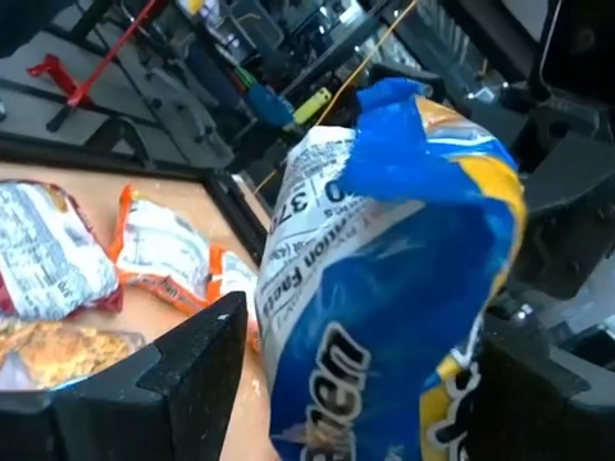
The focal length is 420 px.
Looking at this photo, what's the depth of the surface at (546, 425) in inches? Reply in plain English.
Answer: The z-distance from the camera to the surface at (546, 425) is 2.5 in.
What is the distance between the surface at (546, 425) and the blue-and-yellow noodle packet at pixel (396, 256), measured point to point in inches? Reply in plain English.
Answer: Taking depth into account, the surface at (546, 425) and the blue-and-yellow noodle packet at pixel (396, 256) are 1.4 in apart.
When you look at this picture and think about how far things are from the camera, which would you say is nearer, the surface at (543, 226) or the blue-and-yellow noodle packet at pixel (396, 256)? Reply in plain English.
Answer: In this photo, of the surface at (543, 226) and the blue-and-yellow noodle packet at pixel (396, 256), the one closer to the camera is the blue-and-yellow noodle packet at pixel (396, 256).
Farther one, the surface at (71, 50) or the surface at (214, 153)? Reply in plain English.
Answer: Of the pair the surface at (71, 50) and the surface at (214, 153), the one farther out is the surface at (214, 153).
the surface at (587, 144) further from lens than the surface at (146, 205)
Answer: No.
